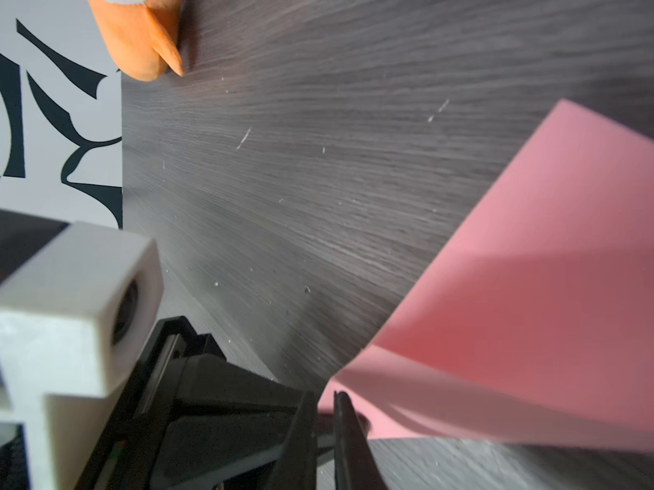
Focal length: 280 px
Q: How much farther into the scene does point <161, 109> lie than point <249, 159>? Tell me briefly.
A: Estimated 12.9 cm.
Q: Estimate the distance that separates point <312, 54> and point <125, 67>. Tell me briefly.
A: My estimate is 23.4 cm.
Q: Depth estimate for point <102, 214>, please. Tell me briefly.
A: Point <102, 214> sits about 55.2 cm away.
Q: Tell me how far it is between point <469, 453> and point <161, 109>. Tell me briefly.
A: About 39.2 cm.
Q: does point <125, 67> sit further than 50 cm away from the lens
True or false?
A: false
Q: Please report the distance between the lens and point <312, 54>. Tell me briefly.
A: It's roughly 14.2 cm from the lens.
